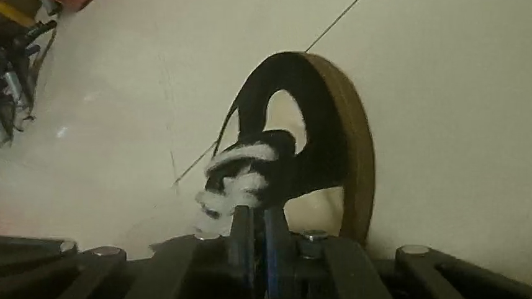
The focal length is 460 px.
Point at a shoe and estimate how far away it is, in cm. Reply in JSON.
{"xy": [294, 141], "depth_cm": 22.8}
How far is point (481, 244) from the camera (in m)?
0.186
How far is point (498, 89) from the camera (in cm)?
20.4
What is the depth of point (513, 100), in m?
0.197
